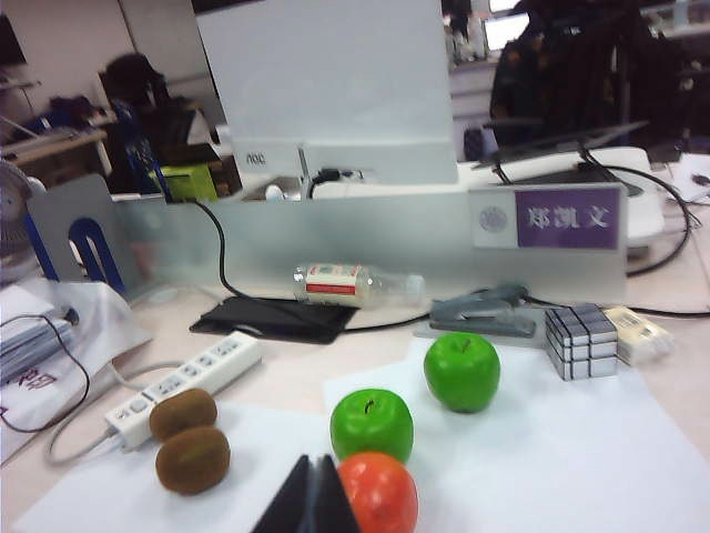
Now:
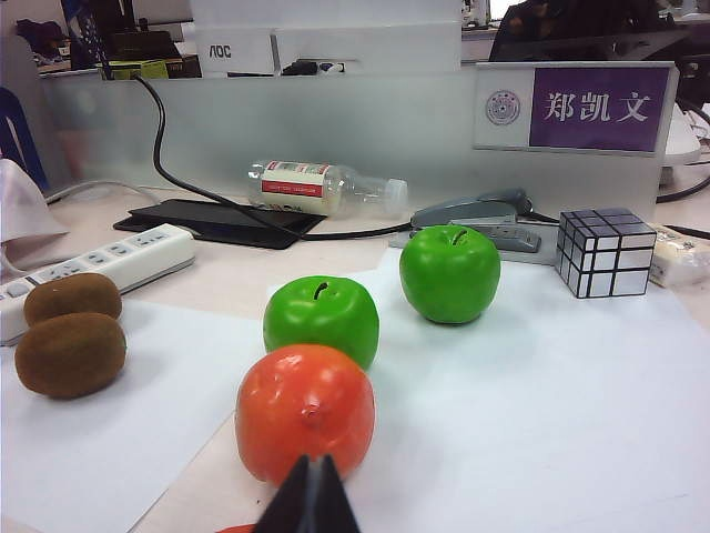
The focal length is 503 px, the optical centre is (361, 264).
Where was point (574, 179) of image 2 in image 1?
[558, 270]
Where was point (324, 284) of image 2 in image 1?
[371, 401]
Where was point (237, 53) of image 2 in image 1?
[271, 161]
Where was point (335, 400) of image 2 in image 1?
[391, 496]
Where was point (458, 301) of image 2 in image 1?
[470, 397]
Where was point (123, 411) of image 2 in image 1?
[237, 501]
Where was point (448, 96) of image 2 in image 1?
[450, 211]
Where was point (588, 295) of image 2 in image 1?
[572, 378]
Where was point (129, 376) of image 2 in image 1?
[233, 472]
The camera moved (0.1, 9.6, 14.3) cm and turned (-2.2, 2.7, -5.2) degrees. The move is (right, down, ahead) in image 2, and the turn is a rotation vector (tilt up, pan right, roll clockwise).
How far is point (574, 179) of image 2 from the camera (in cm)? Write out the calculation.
Same point in image 1: (558, 270)
Lens distortion: small
With the camera's turn undone = (558, 270) rotated by (2.2, -2.7, 5.2) degrees = (531, 267)
Disparity in y = 267 − 179 = 88 px
Pixels from centre = 267 − 264 = 3 px
Depth = (focal length × move down − pixels from centre × move ahead) / disparity = (503 × 9.6 − 3 × 14.3) / 88 = (4828.8 − 42.9) / 88 = 4785.9 / 88 = 54.4 cm
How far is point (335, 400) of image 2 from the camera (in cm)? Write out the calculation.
Same point in image 1: (391, 496)
Lens distortion: small
With the camera's turn undone = (391, 496) rotated by (2.2, -2.7, 5.2) degrees = (347, 473)
Disparity in y = 473 − 400 = 73 px
Pixels from centre = 473 − 264 = 209 px
Depth = (focal length × move down − pixels from centre × move ahead) / disparity = (503 × 9.6 − 209 × 14.3) / 73 = (4828.8 − 2988.7) / 73 = 1840.1 / 73 = 25.2 cm
